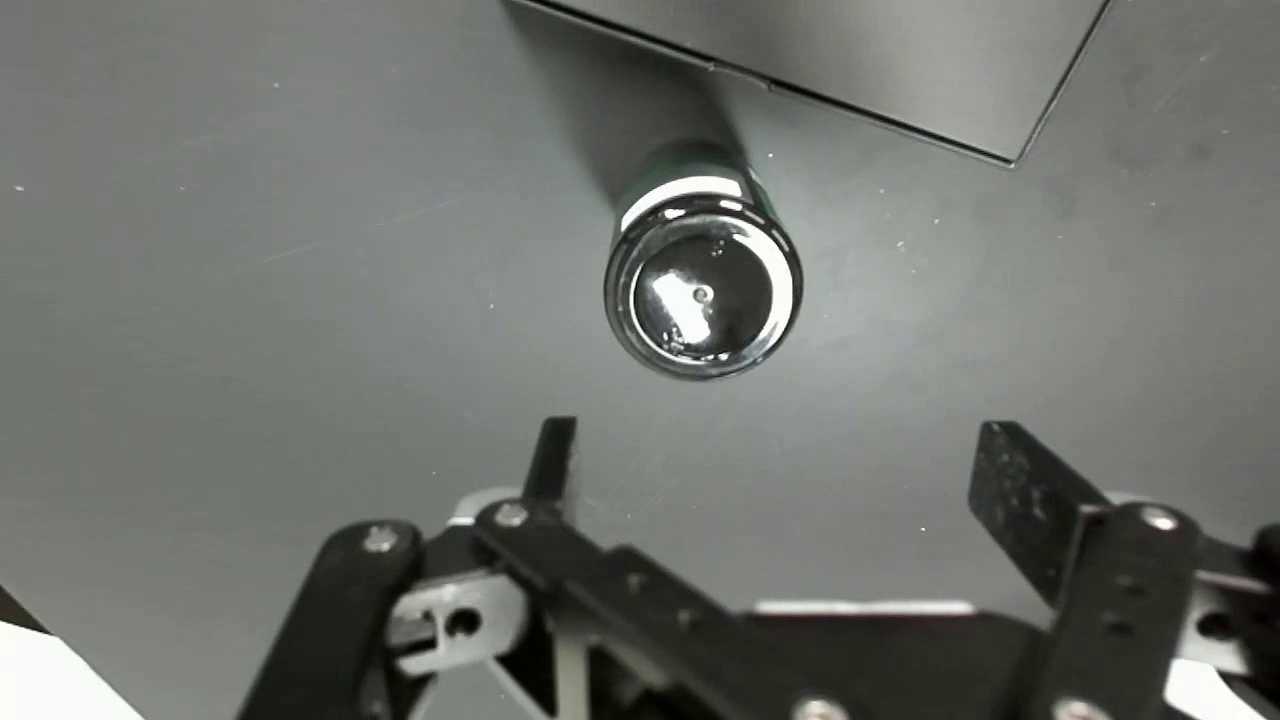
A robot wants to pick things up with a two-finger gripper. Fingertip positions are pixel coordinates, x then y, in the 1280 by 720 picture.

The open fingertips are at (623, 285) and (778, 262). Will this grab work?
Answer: No

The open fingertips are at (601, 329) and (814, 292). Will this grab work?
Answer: Yes

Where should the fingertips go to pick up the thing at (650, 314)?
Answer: [[577, 275], [821, 248]]

